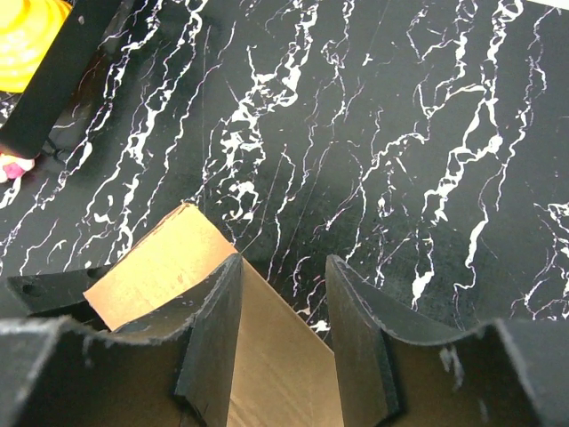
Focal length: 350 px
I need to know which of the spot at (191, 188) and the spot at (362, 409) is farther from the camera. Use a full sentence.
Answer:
Depth comparison of the spot at (191, 188) and the spot at (362, 409): the farther is the spot at (191, 188).
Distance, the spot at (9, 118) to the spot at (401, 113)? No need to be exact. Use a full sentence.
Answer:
From the spot at (9, 118) to the spot at (401, 113) it is 0.37 m.
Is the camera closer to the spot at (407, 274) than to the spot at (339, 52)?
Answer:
yep
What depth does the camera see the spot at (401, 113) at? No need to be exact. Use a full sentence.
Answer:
The camera sees the spot at (401, 113) at a depth of 0.36 m.
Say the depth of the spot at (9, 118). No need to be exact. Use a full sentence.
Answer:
The distance from the camera to the spot at (9, 118) is 0.31 m.
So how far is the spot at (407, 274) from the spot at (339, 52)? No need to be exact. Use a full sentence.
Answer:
Measured in 3D, the distance from the spot at (407, 274) to the spot at (339, 52) is 0.25 m.
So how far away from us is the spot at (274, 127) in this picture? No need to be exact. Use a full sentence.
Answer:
The spot at (274, 127) sits 0.37 m from the camera.
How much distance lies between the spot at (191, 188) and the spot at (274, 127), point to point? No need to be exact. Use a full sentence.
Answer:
Measured point to point, the spot at (191, 188) and the spot at (274, 127) are 0.11 m apart.
